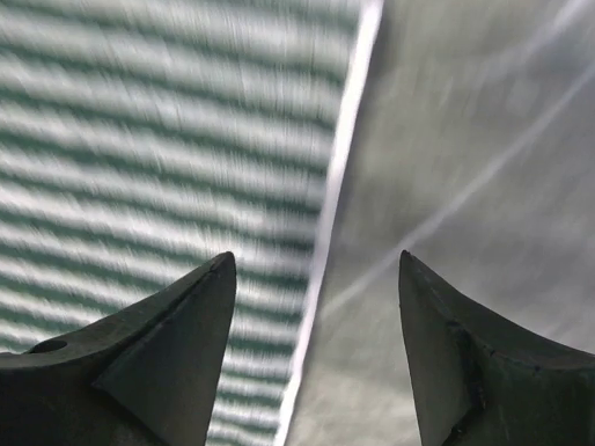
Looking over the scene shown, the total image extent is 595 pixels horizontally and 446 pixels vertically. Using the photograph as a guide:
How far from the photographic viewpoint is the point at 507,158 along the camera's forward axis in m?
0.15

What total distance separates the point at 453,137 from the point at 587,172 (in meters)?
0.05

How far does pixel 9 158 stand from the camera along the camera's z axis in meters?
0.18

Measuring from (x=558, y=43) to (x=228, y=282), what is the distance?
0.424 feet

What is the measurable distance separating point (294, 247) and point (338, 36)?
0.264 feet

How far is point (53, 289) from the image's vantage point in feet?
0.67

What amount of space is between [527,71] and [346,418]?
6.64 inches

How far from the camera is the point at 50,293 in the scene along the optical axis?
204 millimetres

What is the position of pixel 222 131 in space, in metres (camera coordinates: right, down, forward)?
(-0.027, -0.033, 0.166)

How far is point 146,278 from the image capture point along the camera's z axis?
19.5cm

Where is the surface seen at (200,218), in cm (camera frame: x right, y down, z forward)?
(-3.7, -0.2, 18.1)

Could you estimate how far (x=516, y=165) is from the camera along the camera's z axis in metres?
0.15

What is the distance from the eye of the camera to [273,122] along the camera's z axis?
0.531ft

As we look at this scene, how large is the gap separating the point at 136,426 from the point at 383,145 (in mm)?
117

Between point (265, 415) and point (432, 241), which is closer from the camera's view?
point (432, 241)

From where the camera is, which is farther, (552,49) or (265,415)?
(265,415)

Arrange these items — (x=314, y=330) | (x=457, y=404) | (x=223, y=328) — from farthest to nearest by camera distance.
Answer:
(x=314, y=330)
(x=223, y=328)
(x=457, y=404)

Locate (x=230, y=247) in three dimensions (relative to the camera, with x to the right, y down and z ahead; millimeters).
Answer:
(-26, 10, 186)

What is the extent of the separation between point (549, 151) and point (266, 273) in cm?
11.6

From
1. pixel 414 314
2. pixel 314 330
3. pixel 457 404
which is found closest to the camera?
pixel 457 404

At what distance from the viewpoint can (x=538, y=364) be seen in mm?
58

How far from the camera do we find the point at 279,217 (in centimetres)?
17.7
